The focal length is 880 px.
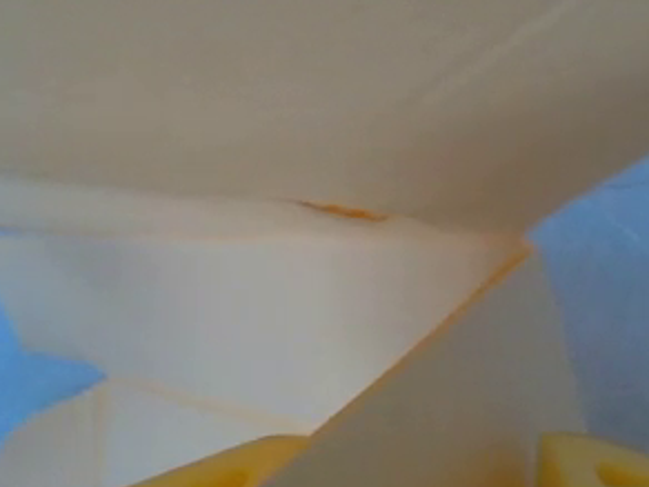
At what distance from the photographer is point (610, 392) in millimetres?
120

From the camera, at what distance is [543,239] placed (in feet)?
0.42

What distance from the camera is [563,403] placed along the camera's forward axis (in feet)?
0.37

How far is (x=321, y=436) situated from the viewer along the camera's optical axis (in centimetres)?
8.4

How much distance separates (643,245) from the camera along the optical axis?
0.12 meters

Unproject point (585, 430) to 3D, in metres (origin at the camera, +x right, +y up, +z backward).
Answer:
(0.035, -0.025, -0.116)

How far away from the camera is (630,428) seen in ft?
0.39

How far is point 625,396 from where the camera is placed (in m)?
0.12

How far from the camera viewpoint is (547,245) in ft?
0.42

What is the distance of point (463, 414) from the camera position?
97 millimetres

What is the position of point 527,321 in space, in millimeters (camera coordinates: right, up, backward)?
(25, -10, -109)

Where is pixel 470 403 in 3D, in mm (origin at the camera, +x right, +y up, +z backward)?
(16, -18, -98)
